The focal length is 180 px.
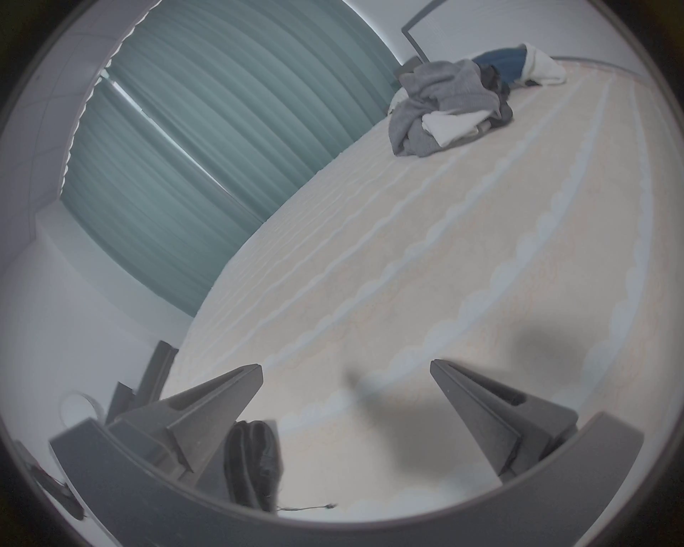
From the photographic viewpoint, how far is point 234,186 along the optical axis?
1.272 meters

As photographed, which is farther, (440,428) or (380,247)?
(380,247)

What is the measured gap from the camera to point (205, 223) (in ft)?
4.508

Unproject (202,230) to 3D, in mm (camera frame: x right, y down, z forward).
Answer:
(-1249, -391, 1400)

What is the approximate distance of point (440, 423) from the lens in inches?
2.85

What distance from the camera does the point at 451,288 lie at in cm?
11.7

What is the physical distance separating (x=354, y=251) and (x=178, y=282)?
227.8 centimetres

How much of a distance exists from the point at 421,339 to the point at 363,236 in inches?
5.97

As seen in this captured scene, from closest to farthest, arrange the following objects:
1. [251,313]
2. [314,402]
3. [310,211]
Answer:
[314,402] < [251,313] < [310,211]

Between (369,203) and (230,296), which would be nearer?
(369,203)

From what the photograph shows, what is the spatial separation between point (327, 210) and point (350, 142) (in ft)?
4.043

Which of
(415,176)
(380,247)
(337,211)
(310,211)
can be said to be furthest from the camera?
(310,211)

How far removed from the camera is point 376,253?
0.195 m

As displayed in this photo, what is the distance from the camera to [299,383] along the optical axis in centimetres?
15.0

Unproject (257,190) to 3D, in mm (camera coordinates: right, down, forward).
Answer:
(-679, -668, 1332)

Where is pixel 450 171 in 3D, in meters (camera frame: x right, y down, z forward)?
(0.136, -0.127, 0.193)

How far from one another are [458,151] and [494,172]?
94 mm

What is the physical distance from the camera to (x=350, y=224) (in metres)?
0.276

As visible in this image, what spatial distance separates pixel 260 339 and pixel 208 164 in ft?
5.228

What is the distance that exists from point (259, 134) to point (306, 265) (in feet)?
4.630

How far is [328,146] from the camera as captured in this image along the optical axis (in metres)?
1.242

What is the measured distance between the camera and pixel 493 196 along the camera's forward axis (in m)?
0.131

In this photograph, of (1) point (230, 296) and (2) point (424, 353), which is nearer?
(2) point (424, 353)
